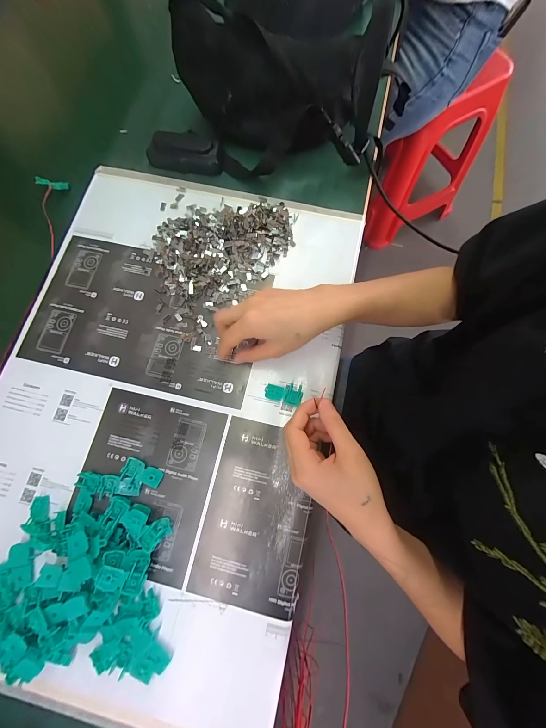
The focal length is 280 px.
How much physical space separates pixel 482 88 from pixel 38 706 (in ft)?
4.677

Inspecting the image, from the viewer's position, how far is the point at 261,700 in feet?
0.994

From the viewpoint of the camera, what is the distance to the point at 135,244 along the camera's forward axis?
15.32 inches

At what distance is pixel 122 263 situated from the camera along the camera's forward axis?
0.382 metres

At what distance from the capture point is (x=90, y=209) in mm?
402

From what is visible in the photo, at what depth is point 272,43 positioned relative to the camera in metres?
0.333

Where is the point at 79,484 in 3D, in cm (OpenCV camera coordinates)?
(-21.2, 13.3, 31.0)

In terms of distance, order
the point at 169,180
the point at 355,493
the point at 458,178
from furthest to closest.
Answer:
the point at 458,178
the point at 169,180
the point at 355,493

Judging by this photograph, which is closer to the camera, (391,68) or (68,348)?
(68,348)

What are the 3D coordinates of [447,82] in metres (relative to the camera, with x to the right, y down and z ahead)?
(0.414, -0.669, 0.668)

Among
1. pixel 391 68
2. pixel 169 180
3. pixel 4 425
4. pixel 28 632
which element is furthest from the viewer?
pixel 391 68

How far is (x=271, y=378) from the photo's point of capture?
342 mm

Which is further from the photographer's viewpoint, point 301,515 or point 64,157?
point 64,157

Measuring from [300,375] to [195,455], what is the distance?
15.3 cm

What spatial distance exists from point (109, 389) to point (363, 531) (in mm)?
315

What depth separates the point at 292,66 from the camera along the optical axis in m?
0.341

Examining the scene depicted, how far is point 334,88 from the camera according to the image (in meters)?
0.366

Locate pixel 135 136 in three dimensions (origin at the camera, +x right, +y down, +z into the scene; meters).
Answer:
(-0.577, -0.956, 1.180)

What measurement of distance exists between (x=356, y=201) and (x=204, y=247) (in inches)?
8.75

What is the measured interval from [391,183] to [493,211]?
1.663ft

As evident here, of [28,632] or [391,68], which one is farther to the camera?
[391,68]

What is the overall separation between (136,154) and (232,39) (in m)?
1.136

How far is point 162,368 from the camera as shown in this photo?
0.345 m
